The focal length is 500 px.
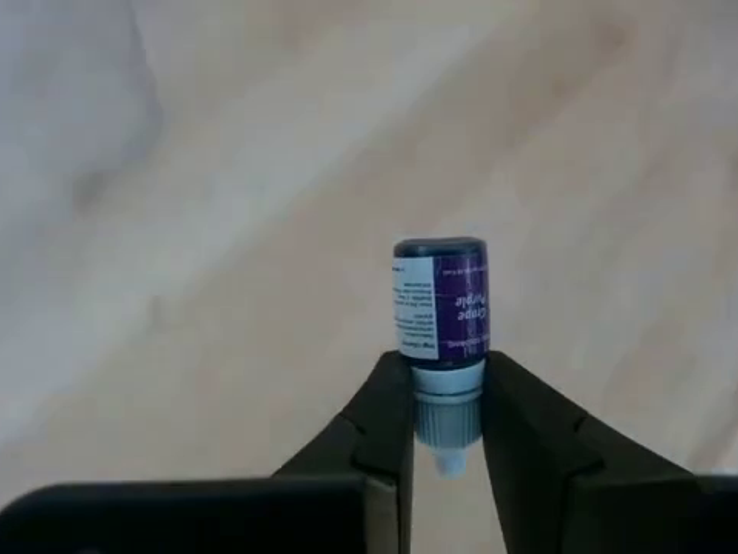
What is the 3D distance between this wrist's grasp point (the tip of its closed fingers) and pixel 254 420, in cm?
9.3

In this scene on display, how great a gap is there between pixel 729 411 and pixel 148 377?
9.00 inches

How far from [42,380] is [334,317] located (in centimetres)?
10.0

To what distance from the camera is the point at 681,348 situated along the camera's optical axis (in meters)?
0.202

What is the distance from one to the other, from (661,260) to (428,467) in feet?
0.445

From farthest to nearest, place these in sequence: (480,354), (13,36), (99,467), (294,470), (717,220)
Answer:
(717,220) → (13,36) → (99,467) → (480,354) → (294,470)

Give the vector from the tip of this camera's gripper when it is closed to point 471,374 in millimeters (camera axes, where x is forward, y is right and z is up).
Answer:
(-14, 4, 1)

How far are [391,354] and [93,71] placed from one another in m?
0.177

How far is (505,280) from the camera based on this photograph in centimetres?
20.0

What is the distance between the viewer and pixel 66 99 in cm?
19.6

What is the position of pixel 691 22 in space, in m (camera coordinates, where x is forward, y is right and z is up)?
(0.249, 0.167, 0.132)

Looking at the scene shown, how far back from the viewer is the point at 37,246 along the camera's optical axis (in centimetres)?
18.1

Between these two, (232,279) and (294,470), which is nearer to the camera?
(294,470)

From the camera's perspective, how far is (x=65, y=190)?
0.615ft

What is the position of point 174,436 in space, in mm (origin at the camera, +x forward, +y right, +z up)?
(172, -66, -54)

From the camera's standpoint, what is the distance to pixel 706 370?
0.201 metres

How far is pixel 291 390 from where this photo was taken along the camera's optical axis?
7.09 inches

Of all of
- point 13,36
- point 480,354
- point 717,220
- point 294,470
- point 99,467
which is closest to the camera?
point 294,470

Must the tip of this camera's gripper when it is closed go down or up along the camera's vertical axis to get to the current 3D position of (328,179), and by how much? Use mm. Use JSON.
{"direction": "up", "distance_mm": 59}

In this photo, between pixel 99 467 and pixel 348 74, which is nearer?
pixel 99 467

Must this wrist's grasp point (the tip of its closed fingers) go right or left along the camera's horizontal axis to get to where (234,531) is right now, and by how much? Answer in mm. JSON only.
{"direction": "left", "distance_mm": 26}

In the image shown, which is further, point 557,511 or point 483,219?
point 483,219

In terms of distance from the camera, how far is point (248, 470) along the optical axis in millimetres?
172

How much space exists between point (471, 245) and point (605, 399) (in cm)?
13.4

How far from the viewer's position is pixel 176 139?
0.648 feet

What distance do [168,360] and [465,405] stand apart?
0.121 m

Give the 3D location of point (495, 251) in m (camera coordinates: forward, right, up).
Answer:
(0.203, 0.052, 0.010)
